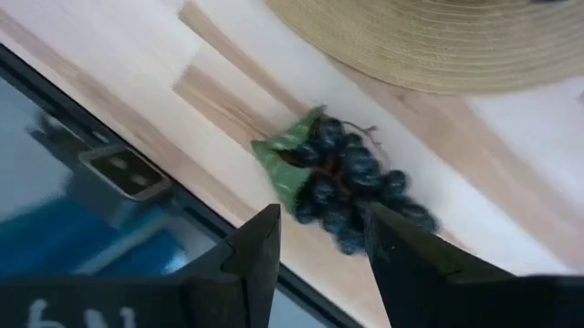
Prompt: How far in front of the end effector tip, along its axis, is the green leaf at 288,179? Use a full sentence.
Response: To be level with the green leaf at 288,179, the gripper must still advance 3.5 in.

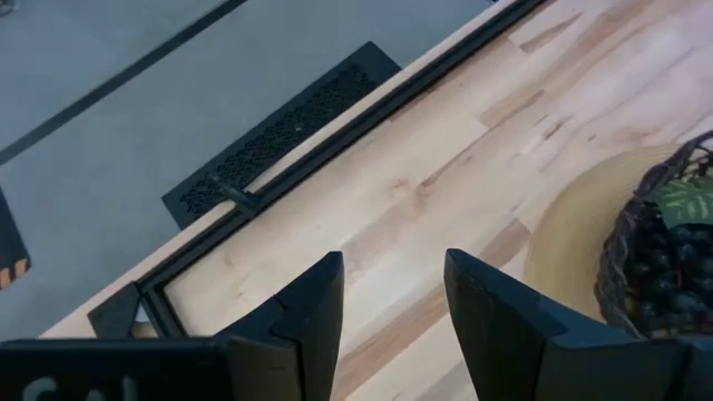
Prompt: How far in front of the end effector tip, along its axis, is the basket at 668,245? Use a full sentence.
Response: To be level with the basket at 668,245, the gripper must still advance 7.8 in.

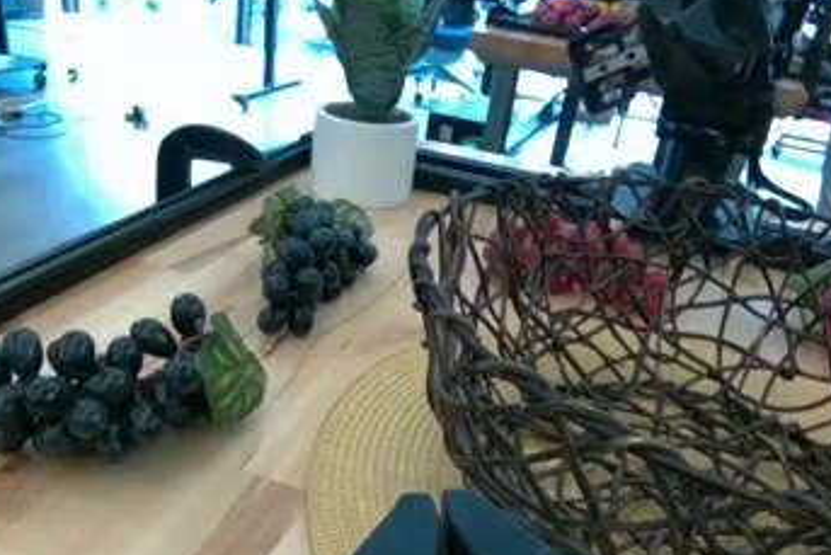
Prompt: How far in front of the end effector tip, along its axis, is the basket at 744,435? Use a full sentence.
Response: To be level with the basket at 744,435, the gripper must still advance 11.6 in.

